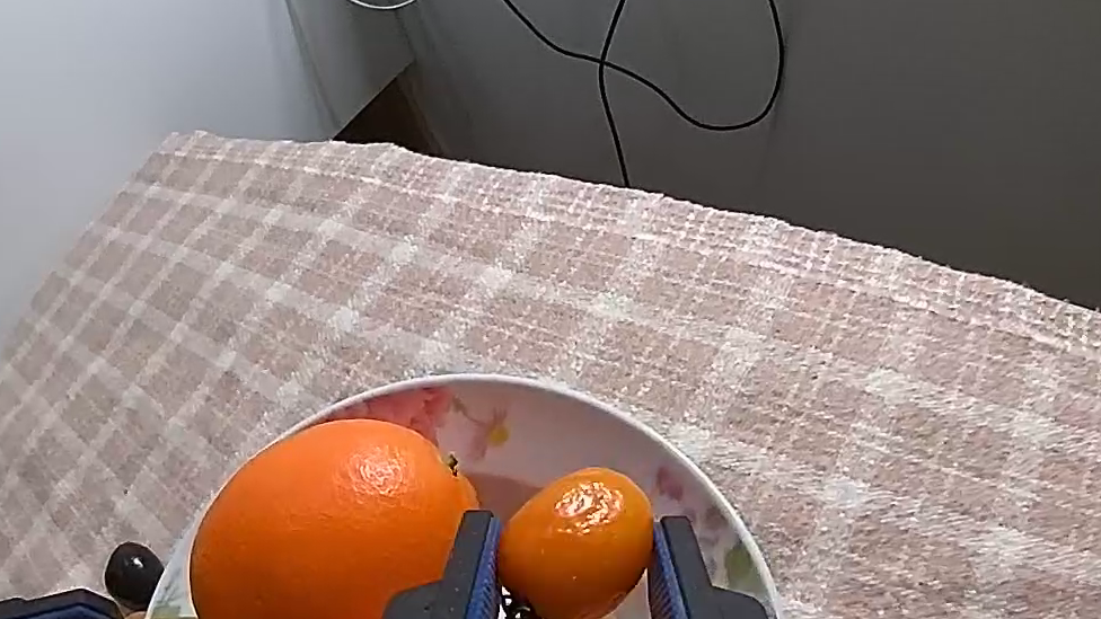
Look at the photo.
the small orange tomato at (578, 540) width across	0.026 m.
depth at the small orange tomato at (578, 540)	0.107 m.
